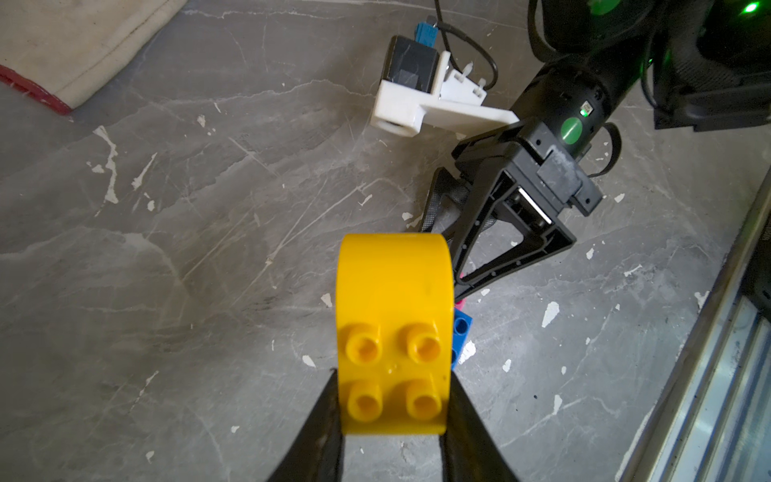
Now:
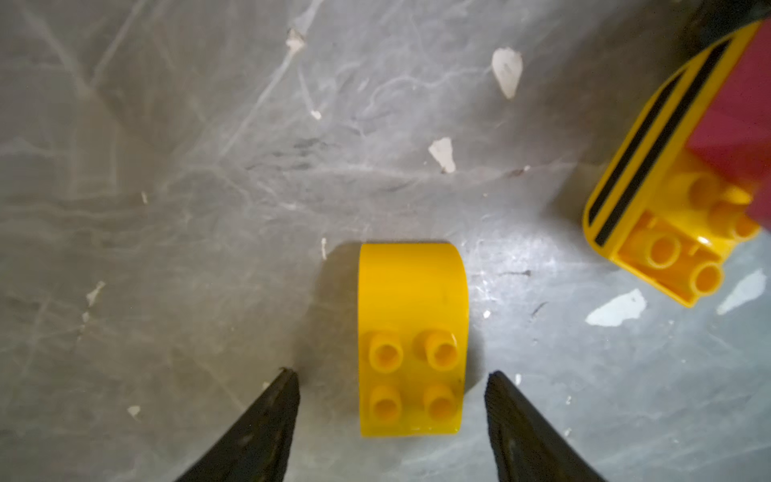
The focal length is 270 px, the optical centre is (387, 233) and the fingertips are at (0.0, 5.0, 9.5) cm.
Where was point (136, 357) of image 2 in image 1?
[163, 415]
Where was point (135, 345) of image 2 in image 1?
[164, 407]
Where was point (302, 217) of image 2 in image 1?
[264, 330]
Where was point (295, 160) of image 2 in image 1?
[263, 305]
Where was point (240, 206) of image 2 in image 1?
[236, 327]
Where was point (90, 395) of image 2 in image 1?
[126, 445]
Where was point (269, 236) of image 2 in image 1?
[246, 340]
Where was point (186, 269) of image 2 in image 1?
[203, 360]
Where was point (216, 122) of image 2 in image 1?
[232, 292]
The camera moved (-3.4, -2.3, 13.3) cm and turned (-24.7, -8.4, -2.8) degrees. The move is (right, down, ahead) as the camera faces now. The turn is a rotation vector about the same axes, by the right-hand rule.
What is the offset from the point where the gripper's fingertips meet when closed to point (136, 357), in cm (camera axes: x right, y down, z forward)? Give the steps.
Match in image 1: (163, 415)
Lens distortion: small
Corrected for the turn = (163, 415) rotated by (24.7, 8.4, 2.8) degrees = (245, 261)
Shift in x = 245 - 136 = 109 px
Pixels from centre = 245 - 387 = -142 px
Depth = (focal length * move right - pixels from centre * move ahead) / shift = (270 * (-3.4) - (-142) * 13.3) / 109 = (-918 - (-1888.6)) / 109 = 970.6 / 109 = 8.9 cm
Right of the camera: about -8.3 cm
Down from the camera: about 3.9 cm
Offset = (right, down, depth) - fingertips = (-8.3, 3.9, 8.9) - (0.0, 5.0, 9.5) = (-8.3, -1.1, -0.6) cm
Between the fingers? no
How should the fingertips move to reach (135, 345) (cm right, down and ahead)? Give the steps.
Match in image 1: (164, 407)
Lens distortion: small
Corrected for the turn = (164, 407) rotated by (24.7, 8.4, 2.8) degrees = (244, 256)
Shift in x = 244 - 135 = 109 px
Pixels from centre = 244 - 387 = -143 px
Depth = (focal length * move right - pixels from centre * move ahead) / shift = (270 * (-3.4) - (-143) * 13.3) / 109 = (-918 - (-1901.9)) / 109 = 983.9 / 109 = 9.0 cm
Right of the camera: about -8.5 cm
Down from the camera: about 3.5 cm
Offset = (right, down, depth) - fingertips = (-8.5, 3.5, 9.0) - (0.0, 5.0, 9.5) = (-8.5, -1.5, -0.5) cm
Between the fingers? no
